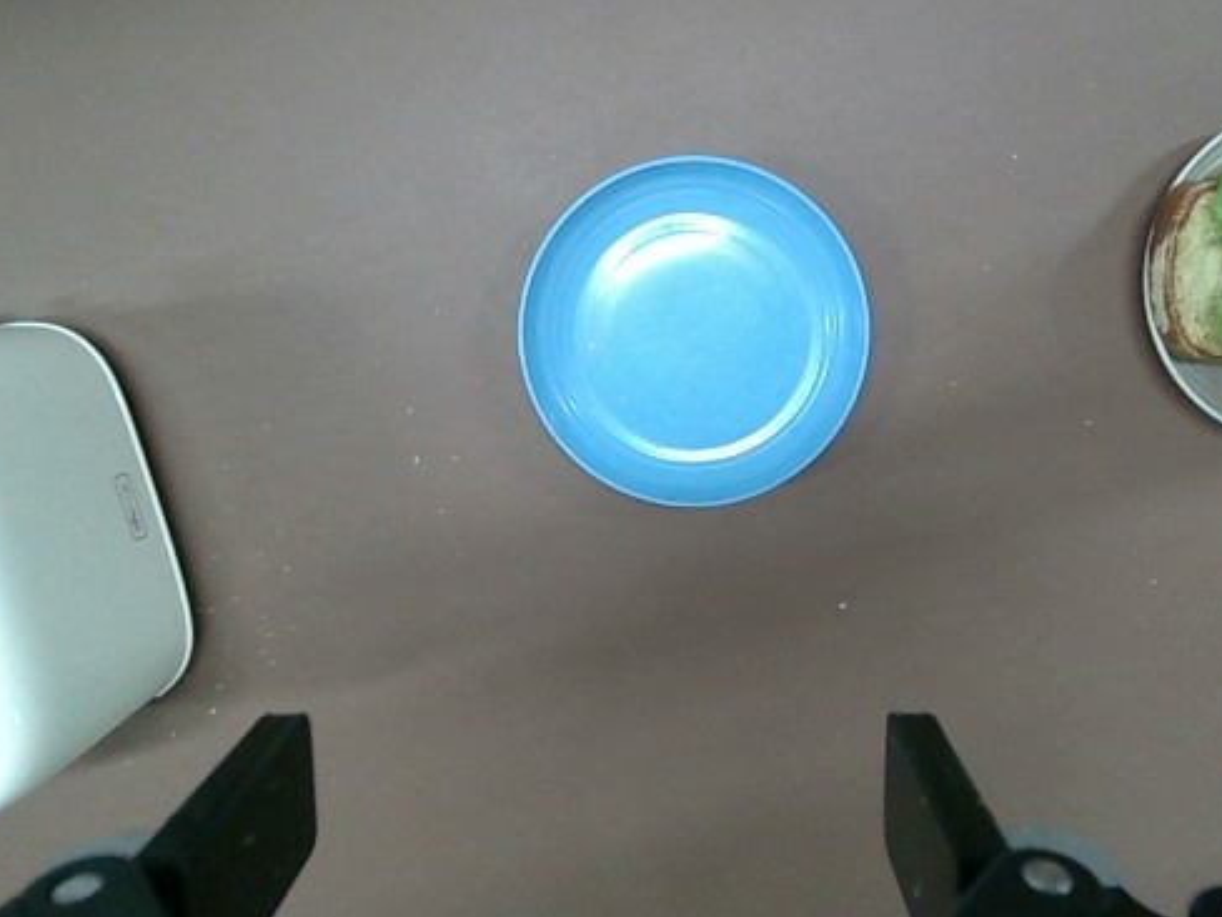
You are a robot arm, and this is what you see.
1. Edge to edge, how wide is the blue plate? Use meters. Leave out the unit.
0.198
2. Which one's further back, the bread slice at pixel (1193, 269) or the toaster?
bread slice
